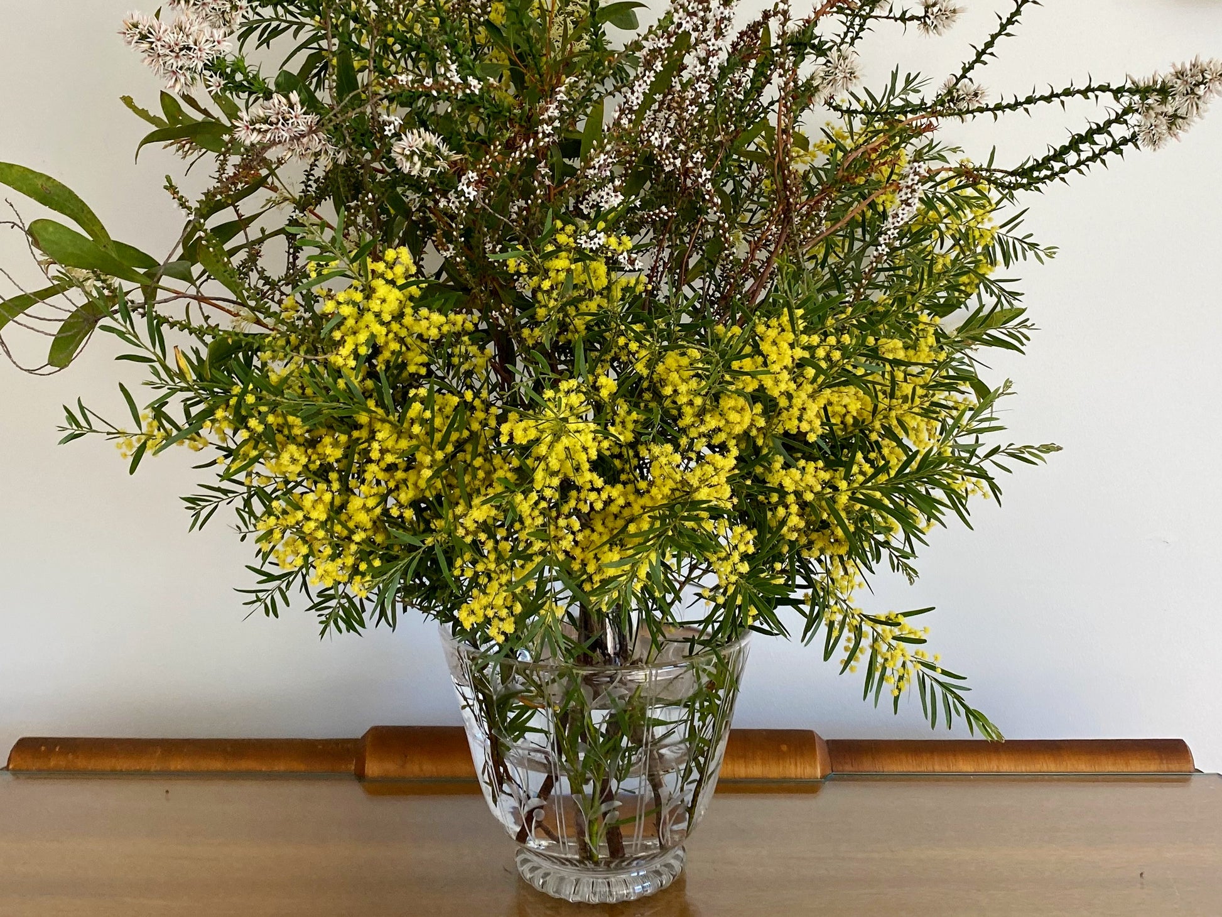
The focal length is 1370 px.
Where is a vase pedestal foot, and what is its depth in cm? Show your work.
Pixel: (599, 877)
Endpoints: (519, 873), (682, 870)
Size in the image = sqrt((682 - 519)^2 + (873 - 870)^2) = 163 px
Real size: about 10.7 cm
Depth = focal length * real size / size in the image = 1370 * 10.7 / 163 = 89.9 cm
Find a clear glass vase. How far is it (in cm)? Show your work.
Pixel: (599, 760)
Endpoints: (476, 768), (724, 751)
Size in the image = sqrt((724 - 476)^2 + (768 - 751)^2) = 249 px
Real size: about 15.5 cm
Depth = focal length * real size / size in the image = 1370 * 15.5 / 249 = 85.3 cm
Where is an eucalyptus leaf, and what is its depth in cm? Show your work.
Pixel: (80, 251)
Endpoints: (29, 228), (147, 282)
Size in the image = sqrt((147 - 29)^2 + (282 - 228)^2) = 130 px
Real size: about 7.0 cm
Depth = focal length * real size / size in the image = 1370 * 7.0 / 130 = 73.8 cm
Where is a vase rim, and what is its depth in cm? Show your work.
Pixel: (604, 667)
Endpoints: (443, 639), (746, 645)
Size in the image = sqrt((746 - 443)^2 + (645 - 639)^2) = 303 px
Real size: about 18.7 cm
Depth = focal length * real size / size in the image = 1370 * 18.7 / 303 = 84.6 cm
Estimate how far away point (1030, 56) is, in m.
1.025
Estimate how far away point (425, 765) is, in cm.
104.7
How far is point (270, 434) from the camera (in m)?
0.750
